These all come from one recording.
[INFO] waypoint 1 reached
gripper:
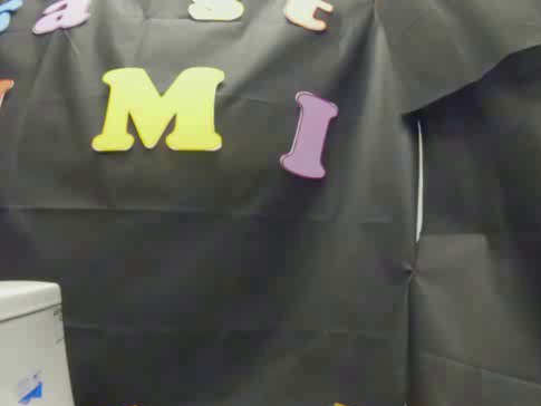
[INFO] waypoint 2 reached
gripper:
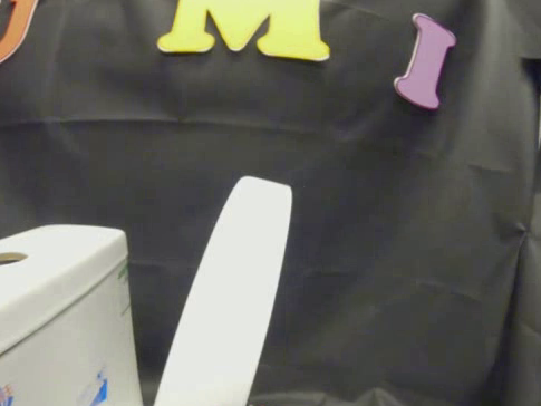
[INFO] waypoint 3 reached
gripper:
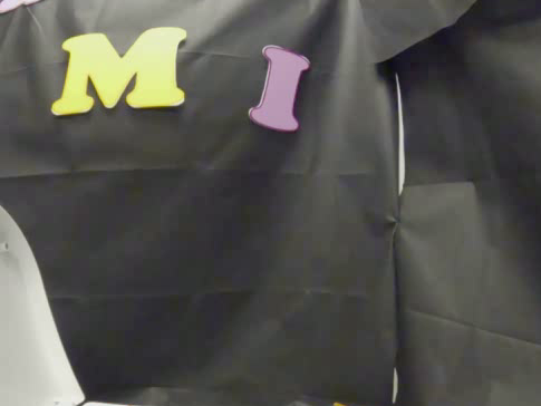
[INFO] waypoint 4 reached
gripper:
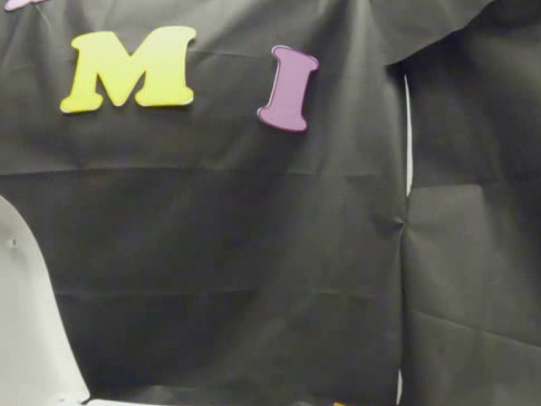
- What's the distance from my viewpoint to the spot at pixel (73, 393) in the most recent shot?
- 50.8 cm
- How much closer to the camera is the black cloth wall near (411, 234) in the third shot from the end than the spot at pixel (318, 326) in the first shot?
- 14.5 cm
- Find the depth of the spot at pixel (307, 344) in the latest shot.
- 103.5 cm
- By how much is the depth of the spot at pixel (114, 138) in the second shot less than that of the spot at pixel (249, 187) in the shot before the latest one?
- 22.2 cm
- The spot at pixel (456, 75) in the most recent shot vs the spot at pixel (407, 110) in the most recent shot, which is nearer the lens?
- The spot at pixel (456, 75) in the most recent shot
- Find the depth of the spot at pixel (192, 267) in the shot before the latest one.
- 99.8 cm
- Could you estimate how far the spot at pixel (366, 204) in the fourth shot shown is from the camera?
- 103.3 cm
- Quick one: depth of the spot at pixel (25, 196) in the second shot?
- 80.0 cm
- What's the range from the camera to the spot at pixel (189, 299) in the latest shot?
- 99.3 cm
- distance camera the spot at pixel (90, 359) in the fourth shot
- 91.1 cm
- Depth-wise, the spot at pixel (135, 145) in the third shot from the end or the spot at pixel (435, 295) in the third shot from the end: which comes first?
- The spot at pixel (135, 145) in the third shot from the end
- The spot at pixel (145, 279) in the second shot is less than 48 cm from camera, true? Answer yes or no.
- No
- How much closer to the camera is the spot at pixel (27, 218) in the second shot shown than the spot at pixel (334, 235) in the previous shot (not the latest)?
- 24.8 cm
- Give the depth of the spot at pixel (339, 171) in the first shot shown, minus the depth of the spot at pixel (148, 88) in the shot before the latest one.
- 19.7 cm
